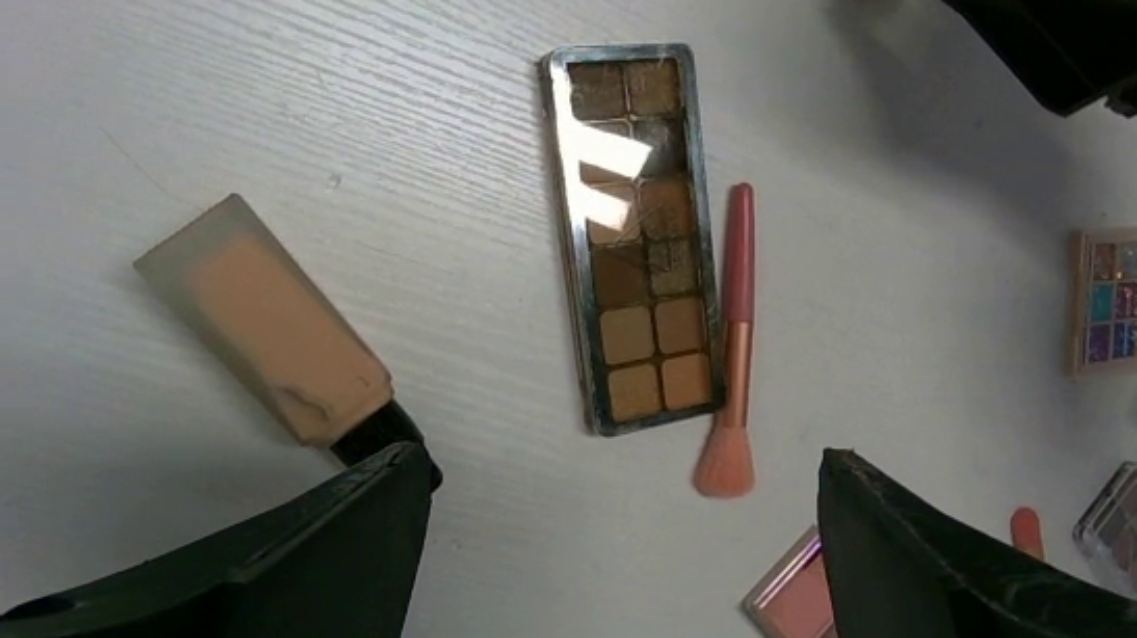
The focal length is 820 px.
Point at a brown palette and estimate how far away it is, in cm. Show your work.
Location: (620, 102)
Edges: (616, 49), (659, 423)
Size in pixels = √((659 - 616)² + (423 - 49)²) = 376 px
Physical size ≈ 12.8 cm
Distance from the camera = focal length · physical size / size in pixels = 820 · 12.8 / 376 = 27.9 cm
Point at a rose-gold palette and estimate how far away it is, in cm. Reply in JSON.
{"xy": [786, 603], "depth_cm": 33.2}
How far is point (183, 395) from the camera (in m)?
0.239
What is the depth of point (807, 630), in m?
0.339
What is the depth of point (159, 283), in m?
0.209
